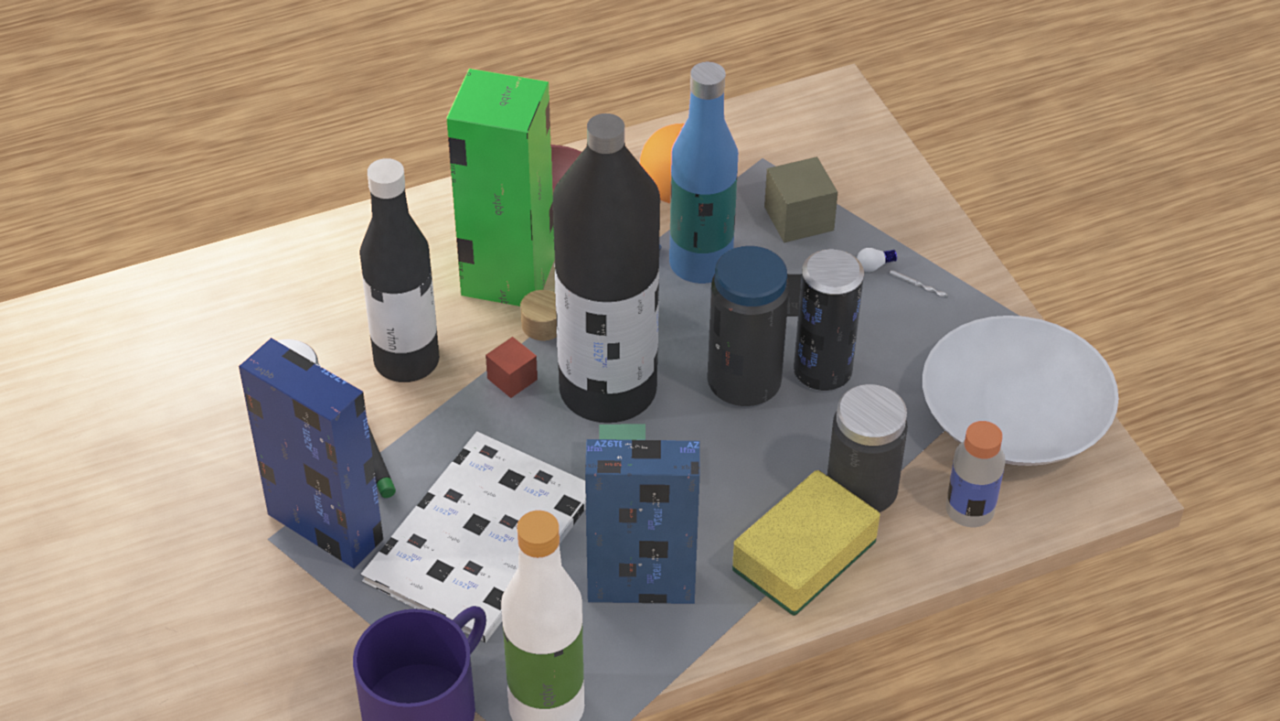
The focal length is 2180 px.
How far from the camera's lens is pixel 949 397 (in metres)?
1.926

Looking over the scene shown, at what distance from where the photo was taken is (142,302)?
2015 millimetres

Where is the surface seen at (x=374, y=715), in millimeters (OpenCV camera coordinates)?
(-203, 271, 1661)

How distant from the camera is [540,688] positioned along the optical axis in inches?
65.11

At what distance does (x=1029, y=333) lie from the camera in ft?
6.412

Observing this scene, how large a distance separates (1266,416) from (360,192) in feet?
4.098

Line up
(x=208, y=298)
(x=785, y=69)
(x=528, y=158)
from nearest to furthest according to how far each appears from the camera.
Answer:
(x=528, y=158)
(x=208, y=298)
(x=785, y=69)

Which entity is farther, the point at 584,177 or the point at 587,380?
the point at 587,380

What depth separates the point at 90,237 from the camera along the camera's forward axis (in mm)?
2962

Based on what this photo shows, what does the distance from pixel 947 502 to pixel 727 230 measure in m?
0.334

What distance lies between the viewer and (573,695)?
66.13 inches

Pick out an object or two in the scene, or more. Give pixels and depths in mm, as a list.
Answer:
- bowl (1021, 387): 1944 mm
- mug (418, 666): 1743 mm

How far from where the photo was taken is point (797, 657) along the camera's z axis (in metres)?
1.780

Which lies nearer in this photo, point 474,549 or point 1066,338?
point 474,549

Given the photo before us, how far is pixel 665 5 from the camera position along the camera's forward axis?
3.299 m

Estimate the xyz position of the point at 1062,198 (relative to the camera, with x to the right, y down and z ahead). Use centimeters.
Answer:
(58.7, -22.5, 302.4)

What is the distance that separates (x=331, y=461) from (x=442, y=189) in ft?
1.561

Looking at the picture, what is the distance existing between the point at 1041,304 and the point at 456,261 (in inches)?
43.10
